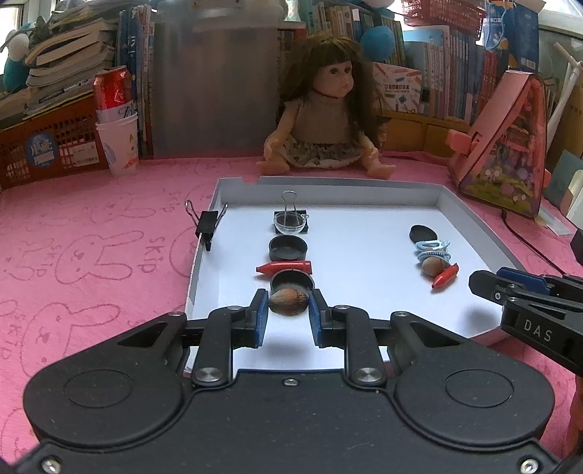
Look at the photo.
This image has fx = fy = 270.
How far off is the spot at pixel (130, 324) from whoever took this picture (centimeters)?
17.3 cm.
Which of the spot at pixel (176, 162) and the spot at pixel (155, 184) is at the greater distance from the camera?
The spot at pixel (176, 162).
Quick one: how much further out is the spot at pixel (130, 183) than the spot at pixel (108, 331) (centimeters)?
20.3 cm.
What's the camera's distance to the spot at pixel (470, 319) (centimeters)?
19.2 cm.
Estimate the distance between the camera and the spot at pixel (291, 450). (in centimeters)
3.8 cm.
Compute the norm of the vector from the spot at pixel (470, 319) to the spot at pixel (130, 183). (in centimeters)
46.7 cm.
